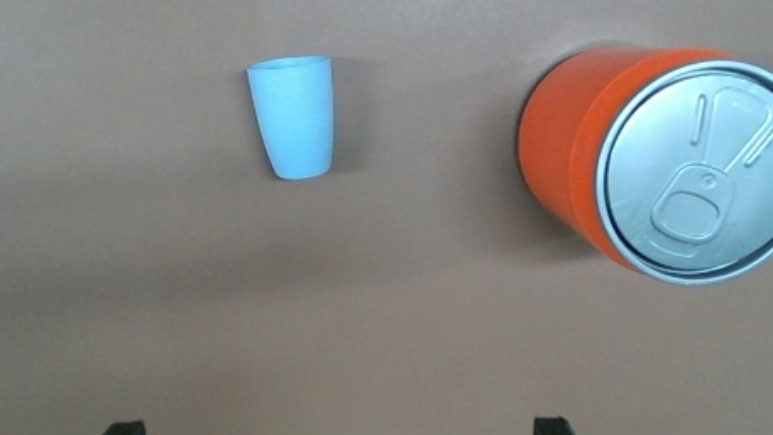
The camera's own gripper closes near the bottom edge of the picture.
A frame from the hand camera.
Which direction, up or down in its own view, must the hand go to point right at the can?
Up.

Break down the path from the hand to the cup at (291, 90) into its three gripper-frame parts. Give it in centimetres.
Left: 6.8 cm, up: 9.9 cm, forward: 43.3 cm.

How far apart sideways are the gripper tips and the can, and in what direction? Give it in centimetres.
Right: 22.0 cm.

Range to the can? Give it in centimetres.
Approximately 46.2 cm.

